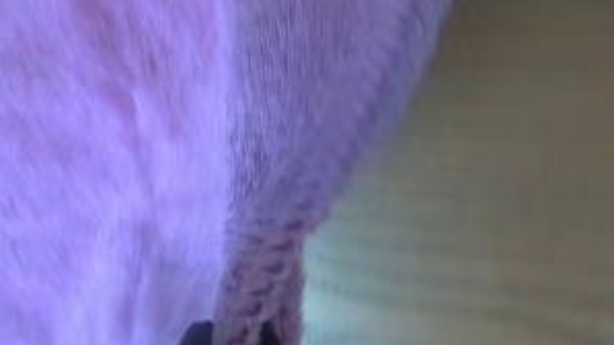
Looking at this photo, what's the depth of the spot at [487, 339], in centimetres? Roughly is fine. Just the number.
23
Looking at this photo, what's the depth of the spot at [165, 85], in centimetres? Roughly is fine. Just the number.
21
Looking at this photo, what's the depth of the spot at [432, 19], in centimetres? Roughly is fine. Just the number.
20
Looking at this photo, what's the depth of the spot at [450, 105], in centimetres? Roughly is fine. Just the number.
20
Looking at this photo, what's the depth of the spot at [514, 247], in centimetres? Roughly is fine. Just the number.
21
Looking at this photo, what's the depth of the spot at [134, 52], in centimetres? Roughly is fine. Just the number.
20
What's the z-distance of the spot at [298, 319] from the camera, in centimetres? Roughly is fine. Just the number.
23
